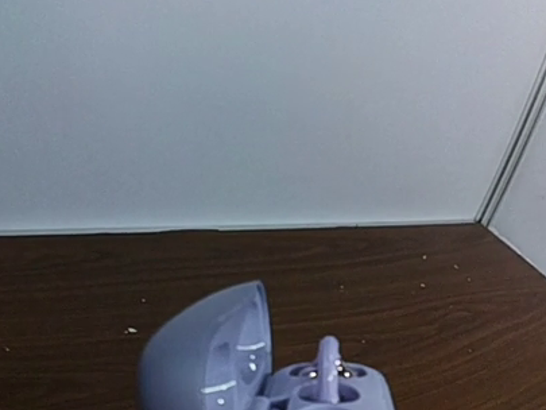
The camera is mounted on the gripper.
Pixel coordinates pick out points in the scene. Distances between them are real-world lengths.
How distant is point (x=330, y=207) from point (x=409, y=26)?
About 31.8 cm
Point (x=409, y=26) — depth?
About 63.3 cm
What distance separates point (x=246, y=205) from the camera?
About 67.4 cm
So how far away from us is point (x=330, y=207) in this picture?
About 74.6 cm
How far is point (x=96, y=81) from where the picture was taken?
About 49.9 cm
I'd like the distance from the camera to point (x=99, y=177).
About 55.8 cm
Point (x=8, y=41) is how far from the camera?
About 43.0 cm
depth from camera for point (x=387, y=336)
About 51.1 cm
